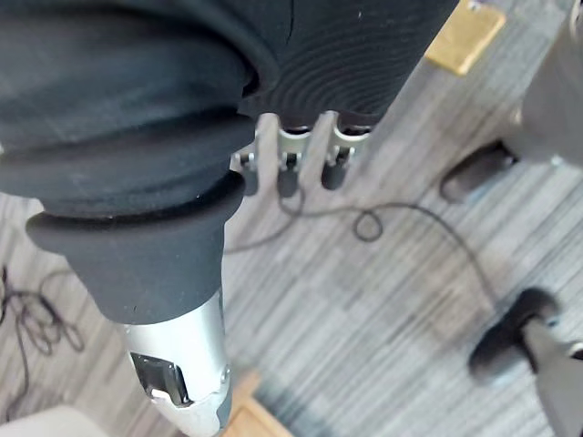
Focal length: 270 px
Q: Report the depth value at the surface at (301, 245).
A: 0.624 m.
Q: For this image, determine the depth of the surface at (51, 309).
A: 0.867 m.
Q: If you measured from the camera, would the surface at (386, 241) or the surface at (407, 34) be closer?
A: The surface at (407, 34).
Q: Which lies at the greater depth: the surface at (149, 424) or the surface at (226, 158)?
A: The surface at (149, 424).
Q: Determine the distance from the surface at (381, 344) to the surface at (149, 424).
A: 0.693 m.
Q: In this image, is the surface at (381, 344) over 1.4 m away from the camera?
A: No.
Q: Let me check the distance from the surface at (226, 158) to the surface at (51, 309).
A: 1.107 m.
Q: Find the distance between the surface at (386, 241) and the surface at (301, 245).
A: 0.181 m.
